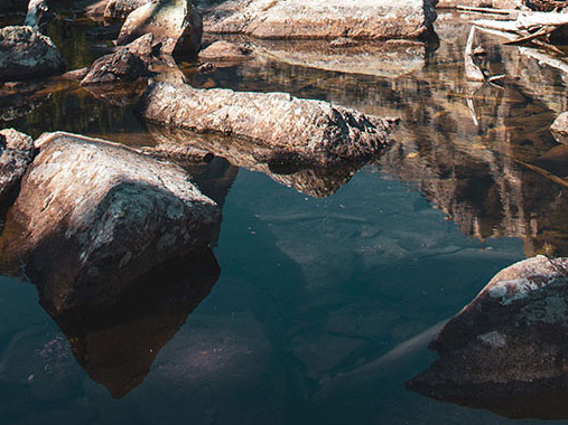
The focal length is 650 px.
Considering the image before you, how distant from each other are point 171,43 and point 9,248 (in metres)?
7.51

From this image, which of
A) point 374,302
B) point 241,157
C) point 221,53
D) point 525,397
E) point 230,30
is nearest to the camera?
point 525,397

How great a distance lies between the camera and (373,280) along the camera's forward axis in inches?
146

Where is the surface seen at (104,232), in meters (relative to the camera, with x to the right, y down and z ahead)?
(-0.95, 0.10, 3.45)

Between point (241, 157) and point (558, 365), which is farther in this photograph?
point (241, 157)

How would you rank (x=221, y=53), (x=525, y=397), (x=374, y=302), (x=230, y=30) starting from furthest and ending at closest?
1. (x=230, y=30)
2. (x=221, y=53)
3. (x=374, y=302)
4. (x=525, y=397)

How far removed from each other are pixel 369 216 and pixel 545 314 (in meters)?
1.76

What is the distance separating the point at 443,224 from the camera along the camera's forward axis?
435 cm

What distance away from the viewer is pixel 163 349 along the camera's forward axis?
316 centimetres

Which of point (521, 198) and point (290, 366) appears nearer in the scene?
point (290, 366)

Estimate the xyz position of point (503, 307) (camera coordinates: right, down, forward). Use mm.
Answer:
(1009, 435, 2989)

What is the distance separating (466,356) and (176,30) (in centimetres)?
939

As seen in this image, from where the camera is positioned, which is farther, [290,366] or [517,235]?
[517,235]

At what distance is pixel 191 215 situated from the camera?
3.84 metres

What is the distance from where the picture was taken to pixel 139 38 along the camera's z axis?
435 inches

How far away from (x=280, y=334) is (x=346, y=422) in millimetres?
698

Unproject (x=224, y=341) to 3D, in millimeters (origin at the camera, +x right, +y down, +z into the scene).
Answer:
(-293, 639, 3211)

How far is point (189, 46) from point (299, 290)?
841cm

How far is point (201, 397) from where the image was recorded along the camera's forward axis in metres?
2.84

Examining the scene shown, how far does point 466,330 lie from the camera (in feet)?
9.83

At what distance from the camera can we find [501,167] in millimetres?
5318

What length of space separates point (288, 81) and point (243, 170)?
3.51 metres

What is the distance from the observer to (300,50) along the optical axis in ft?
36.9
